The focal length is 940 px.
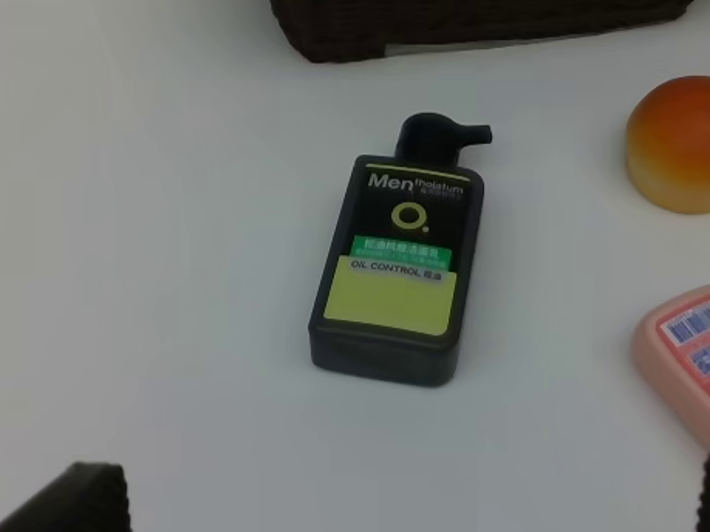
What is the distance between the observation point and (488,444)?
1.310 ft

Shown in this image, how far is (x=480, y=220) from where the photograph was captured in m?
0.427

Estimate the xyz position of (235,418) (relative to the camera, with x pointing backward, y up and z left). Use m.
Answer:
(-0.408, -0.066, 0.051)

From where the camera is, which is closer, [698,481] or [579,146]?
[698,481]

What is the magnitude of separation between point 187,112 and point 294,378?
0.178 m

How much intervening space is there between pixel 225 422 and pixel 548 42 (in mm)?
292

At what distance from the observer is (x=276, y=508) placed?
1.262 ft

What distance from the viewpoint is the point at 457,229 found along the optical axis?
0.420m

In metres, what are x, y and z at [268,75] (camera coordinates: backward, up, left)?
(-0.533, 0.108, 0.049)

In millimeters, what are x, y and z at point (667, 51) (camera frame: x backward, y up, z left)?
(-534, 123, -179)

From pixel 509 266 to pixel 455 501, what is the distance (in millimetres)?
123

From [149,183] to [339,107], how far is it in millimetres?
111

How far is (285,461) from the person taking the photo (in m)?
0.396

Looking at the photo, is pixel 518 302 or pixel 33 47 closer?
pixel 518 302

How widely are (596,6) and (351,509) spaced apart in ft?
1.015

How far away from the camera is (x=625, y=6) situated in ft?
1.713

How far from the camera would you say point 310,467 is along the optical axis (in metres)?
0.395

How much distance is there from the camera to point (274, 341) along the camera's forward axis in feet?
1.415

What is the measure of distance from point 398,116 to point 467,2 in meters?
0.071

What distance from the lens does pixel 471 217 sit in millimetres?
424

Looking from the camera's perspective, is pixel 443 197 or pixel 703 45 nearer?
pixel 443 197
